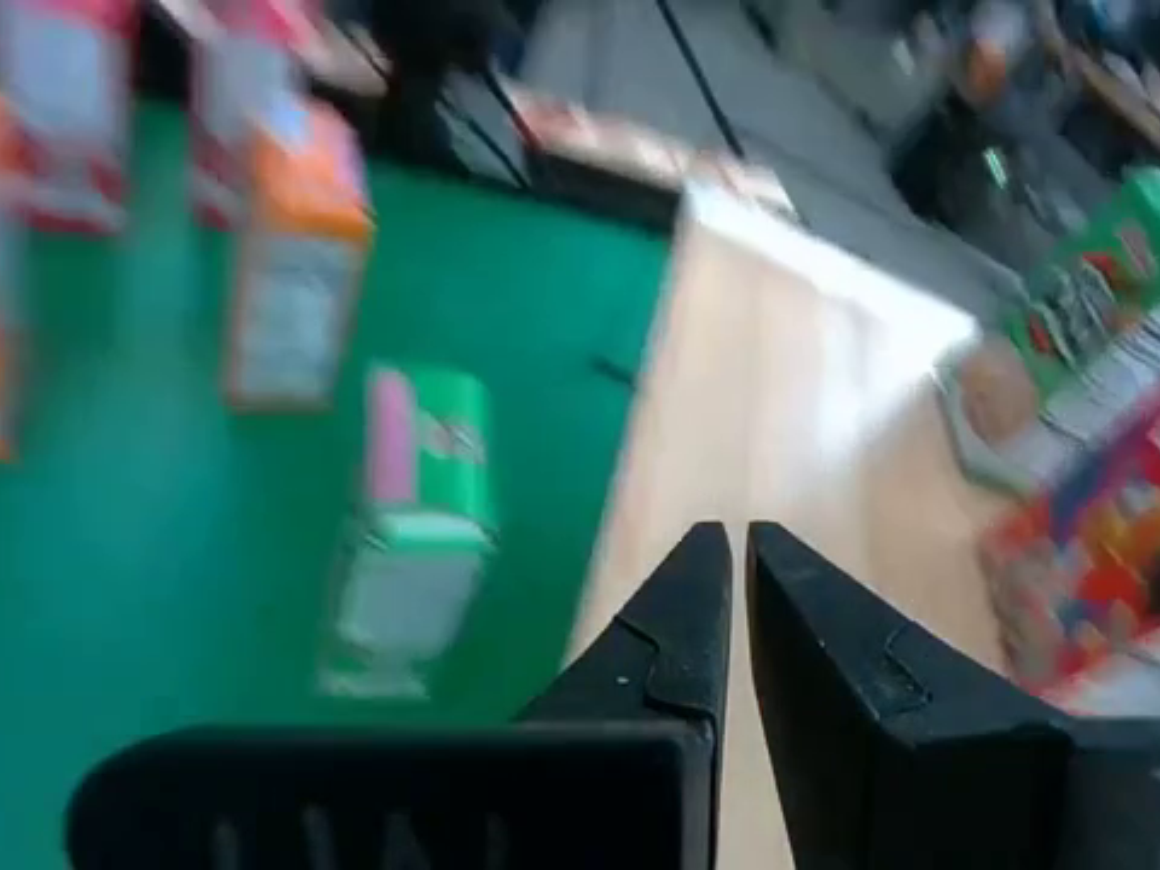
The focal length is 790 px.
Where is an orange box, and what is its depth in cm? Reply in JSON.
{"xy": [303, 245], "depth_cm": 31.8}
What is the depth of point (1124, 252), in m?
0.30
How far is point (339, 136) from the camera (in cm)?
33.6
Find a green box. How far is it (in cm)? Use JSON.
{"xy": [1141, 288], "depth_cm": 28.9}
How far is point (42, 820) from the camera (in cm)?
24.3
